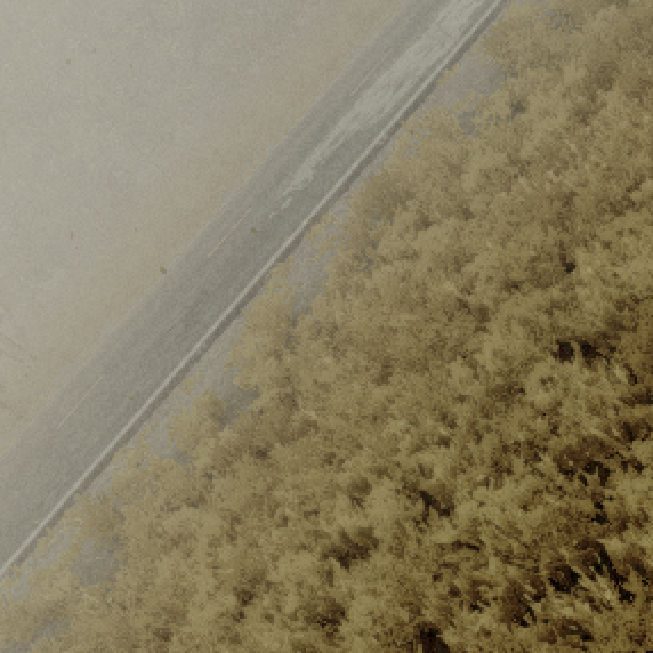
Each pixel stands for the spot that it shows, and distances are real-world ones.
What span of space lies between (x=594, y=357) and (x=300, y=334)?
4.45m

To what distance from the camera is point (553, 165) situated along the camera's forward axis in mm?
8147

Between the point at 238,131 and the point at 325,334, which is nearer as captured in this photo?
the point at 325,334

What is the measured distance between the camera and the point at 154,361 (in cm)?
1362

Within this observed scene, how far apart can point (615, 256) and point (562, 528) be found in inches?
102

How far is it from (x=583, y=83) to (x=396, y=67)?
7.76 meters

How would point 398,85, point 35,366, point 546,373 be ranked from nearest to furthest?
point 546,373 < point 398,85 < point 35,366

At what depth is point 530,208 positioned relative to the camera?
7534 mm

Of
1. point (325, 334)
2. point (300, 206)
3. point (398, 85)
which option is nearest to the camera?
point (325, 334)

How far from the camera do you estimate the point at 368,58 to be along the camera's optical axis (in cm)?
1877

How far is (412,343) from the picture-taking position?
6810mm

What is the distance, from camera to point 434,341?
6.79 meters

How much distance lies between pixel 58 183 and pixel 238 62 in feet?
33.3

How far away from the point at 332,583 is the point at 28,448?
11960 millimetres

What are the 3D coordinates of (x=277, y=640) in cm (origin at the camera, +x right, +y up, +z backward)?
(-40, -246, -559)

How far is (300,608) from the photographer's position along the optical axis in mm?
5965

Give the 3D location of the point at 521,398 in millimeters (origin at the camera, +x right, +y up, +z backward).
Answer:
(1557, -598, -6057)

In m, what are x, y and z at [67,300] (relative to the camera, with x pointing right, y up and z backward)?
(-10.42, 1.00, -28.47)

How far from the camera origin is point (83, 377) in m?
17.1

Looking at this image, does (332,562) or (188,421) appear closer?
(332,562)

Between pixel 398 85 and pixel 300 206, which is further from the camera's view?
pixel 398 85

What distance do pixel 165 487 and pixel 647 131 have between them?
21.3 feet

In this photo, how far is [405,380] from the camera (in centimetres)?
681
